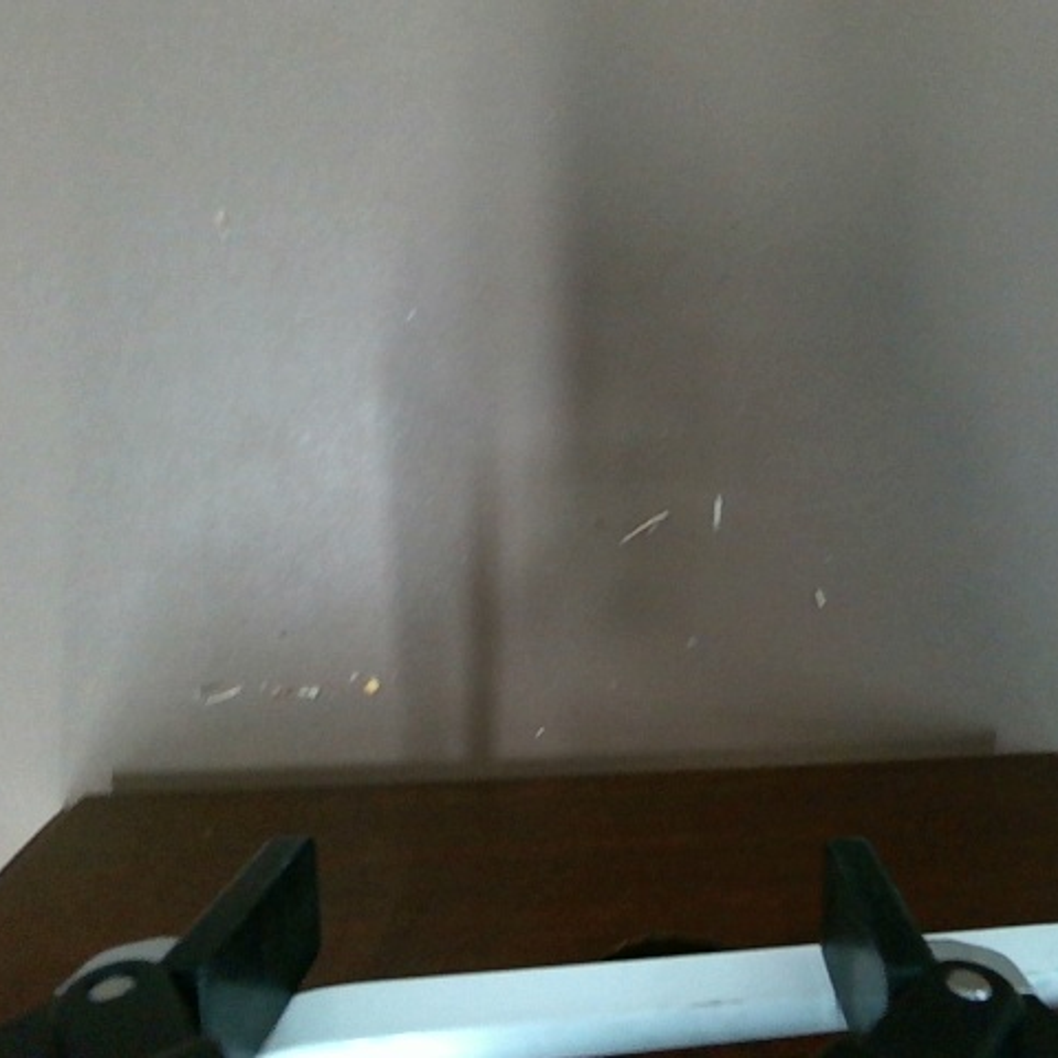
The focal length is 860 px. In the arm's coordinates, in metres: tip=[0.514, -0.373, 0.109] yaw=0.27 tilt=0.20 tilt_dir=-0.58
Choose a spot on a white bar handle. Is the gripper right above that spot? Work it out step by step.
White bar handle: at (638, 1003)
Where the gripper would land: (568, 861)
Error right in the image ≈ 0.008 m
Error up in the image ≈ -0.003 m
Image right, in the arm's axes = (cos(yaw), sin(yaw)) = (cos(0.27), sin(0.27)) = (0.964, 0.267)
Image up, in the arm's axes = (-sin(yaw), cos(yaw)) = (-0.267, 0.964)
Move = error right × image right + error up × image up = 0.008 × (0.964, 0.267) + (-0.003) × (-0.267, 0.964) = (0.009, -0.001) m
New position = tip + move = (0.514, -0.373) + (0.009, -0.001) = (0.523, -0.374) m
Distance to move = √(0.009² + (-0.001)²) = 0.009 m
Lined up (within 0.02 m)? 0.009 < 0.02, so yes
